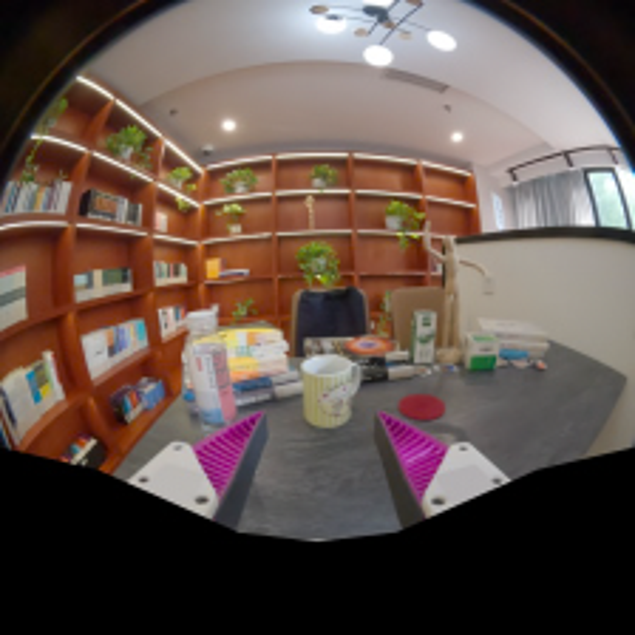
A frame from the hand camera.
Set the gripper width for the white cup: how wide is it in centimeters? Roughly is fine. Return JSON.
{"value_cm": 8}
Longest visible extent of the white cup in centimeters? Roughly is fine. Return JSON.
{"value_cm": 12}
I'm wondering how far the red coaster at (415, 406) is from the white cup at (333, 381). Give it in centimeters. Roughly is fine. Return JSON.
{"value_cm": 19}
